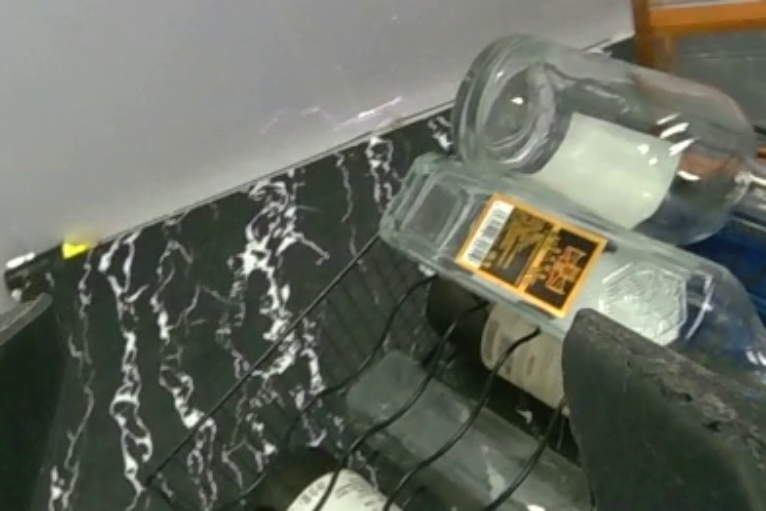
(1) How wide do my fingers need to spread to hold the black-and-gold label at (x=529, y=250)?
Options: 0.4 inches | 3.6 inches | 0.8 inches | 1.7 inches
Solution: 1.7 inches
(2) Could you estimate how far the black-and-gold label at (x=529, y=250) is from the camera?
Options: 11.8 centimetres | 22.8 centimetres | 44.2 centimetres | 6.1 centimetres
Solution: 44.2 centimetres
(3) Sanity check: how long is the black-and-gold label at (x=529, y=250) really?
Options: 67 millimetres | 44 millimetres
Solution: 67 millimetres
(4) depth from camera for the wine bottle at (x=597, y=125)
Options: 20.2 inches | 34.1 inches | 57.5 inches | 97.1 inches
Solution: 20.2 inches
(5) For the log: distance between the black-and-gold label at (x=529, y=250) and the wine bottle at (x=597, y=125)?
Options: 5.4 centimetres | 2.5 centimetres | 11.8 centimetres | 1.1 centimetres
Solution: 11.8 centimetres
